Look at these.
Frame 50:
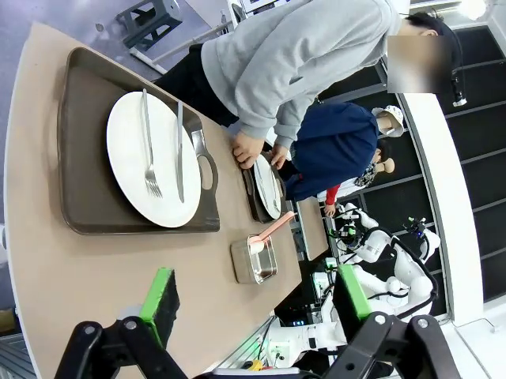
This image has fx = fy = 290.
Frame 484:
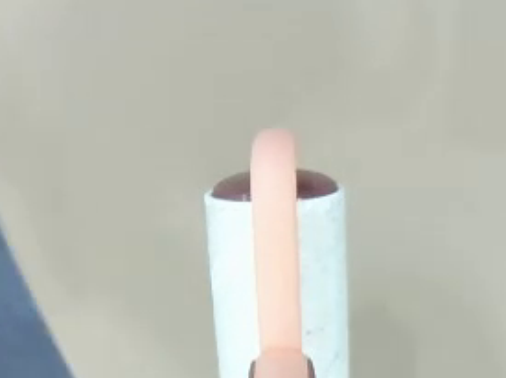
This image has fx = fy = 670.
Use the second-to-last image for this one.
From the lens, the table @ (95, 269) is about 0.332 m away.
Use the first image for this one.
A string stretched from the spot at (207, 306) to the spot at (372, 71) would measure 4.364 m.
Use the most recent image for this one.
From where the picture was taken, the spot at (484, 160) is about 0.358 m away.
